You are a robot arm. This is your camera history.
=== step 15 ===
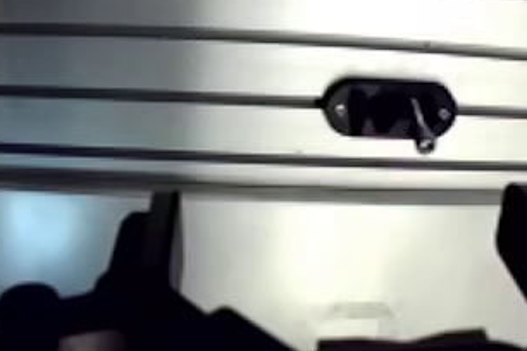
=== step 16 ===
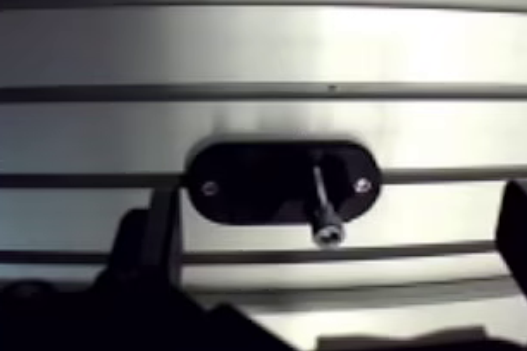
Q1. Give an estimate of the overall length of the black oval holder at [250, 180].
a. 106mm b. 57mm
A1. a

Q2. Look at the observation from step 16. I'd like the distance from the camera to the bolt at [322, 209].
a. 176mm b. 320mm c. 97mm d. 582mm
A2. b

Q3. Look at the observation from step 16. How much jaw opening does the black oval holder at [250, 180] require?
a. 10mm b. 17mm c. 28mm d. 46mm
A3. d

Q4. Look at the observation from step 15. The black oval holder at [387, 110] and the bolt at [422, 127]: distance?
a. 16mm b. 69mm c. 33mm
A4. c

